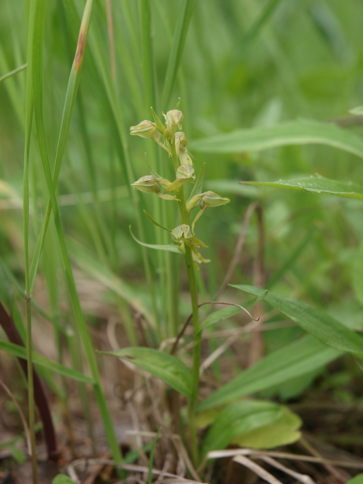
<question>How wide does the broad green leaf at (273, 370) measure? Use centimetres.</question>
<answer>My estimate is 1.0 centimeters.</answer>
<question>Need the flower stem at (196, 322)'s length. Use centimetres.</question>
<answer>That's around 9.1 centimeters.</answer>
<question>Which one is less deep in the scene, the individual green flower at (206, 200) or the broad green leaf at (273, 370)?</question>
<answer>The nearer one is the individual green flower.</answer>
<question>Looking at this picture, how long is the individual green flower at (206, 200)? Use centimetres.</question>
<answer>Somewhere around 1.1 centimeters.</answer>
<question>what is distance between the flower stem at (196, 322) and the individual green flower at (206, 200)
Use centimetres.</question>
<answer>It comes to 3.6 centimeters.</answer>
